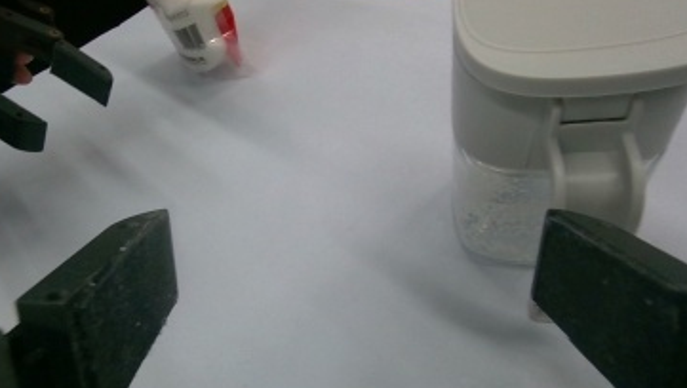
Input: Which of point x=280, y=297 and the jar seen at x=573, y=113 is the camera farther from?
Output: point x=280, y=297
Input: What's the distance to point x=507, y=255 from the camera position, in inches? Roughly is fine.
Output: about 8 in
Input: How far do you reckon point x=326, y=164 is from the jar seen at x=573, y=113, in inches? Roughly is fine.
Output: about 7 in
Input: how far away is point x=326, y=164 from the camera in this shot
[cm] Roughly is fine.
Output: about 28 cm
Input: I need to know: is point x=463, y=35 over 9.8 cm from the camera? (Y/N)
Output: Y
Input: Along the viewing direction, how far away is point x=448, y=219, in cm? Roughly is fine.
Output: about 23 cm
